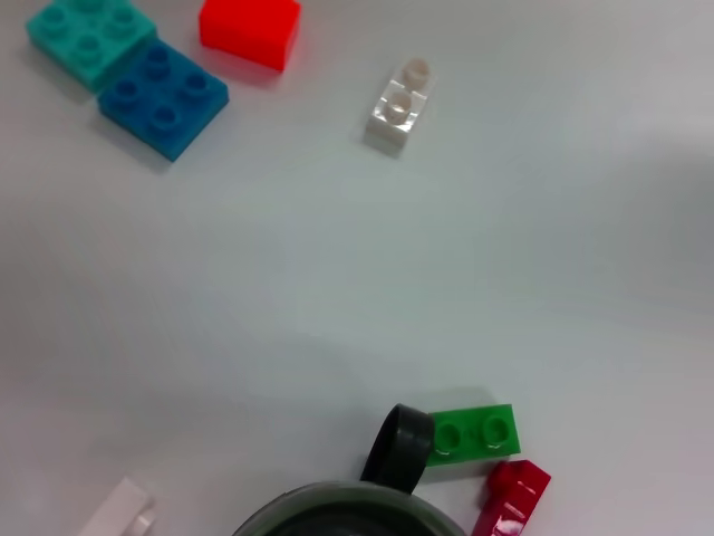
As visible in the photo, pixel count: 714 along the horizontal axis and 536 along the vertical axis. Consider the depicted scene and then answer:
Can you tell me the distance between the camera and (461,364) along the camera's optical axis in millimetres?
228

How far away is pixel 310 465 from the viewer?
211 millimetres

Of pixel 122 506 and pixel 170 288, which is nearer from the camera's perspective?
pixel 122 506

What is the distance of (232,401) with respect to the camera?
214 mm

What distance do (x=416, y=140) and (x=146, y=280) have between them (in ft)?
0.36

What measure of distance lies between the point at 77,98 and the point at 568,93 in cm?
18.2

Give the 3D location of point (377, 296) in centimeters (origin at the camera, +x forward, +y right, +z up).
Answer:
(23.1, 0.9, -0.8)

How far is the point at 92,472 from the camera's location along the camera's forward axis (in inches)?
7.95

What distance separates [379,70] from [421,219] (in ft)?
0.20

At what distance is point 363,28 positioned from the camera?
0.26 meters

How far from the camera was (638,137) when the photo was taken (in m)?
0.27

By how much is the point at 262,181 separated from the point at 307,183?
0.02 metres

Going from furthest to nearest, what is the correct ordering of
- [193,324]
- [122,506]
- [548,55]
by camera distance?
[548,55] > [193,324] > [122,506]

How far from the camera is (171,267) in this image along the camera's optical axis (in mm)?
224

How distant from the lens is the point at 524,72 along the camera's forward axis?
10.53 inches

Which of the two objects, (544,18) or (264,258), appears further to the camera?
(544,18)

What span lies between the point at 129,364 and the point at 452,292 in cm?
10.8

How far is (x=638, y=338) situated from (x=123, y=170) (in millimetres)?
187

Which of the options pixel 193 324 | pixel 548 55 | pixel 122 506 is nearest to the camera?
pixel 122 506

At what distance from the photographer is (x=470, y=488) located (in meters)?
0.22

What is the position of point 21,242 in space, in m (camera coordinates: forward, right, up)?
(0.220, -0.105, 0.009)

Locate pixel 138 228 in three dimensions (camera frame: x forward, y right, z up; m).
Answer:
(0.227, -0.070, 0.015)

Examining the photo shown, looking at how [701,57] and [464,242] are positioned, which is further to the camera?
[701,57]
